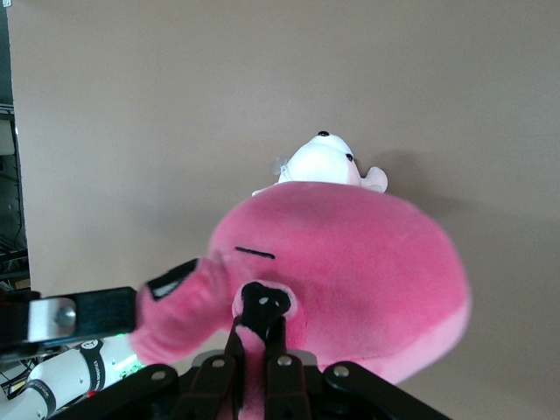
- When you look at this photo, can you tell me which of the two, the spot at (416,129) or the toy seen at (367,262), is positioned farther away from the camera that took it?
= spot at (416,129)
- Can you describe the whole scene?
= A black robot gripper reaches in from the bottom of the view to a rounded pink plush toy, and part of a white soft toy with a black nose shows just beyond it. Behind them is a plain grey-beige surface. At the left are another black gripper part, a white robot arm section with a green glow, and some dark equipment.
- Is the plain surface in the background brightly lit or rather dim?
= It is rather dim, with a dull grey-beige look.
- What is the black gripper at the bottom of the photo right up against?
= A pink plush toy
